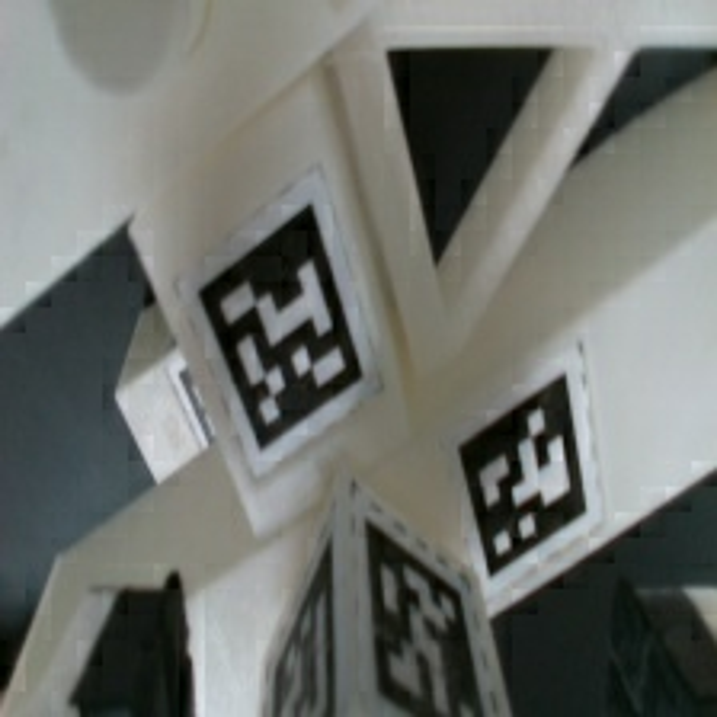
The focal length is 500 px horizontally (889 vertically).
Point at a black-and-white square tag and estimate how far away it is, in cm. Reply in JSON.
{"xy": [276, 312], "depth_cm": 8.2}
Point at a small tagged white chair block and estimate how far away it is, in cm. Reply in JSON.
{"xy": [379, 622], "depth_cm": 7.3}
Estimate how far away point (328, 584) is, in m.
0.079
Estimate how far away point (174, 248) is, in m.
0.078
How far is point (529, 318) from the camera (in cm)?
9.3
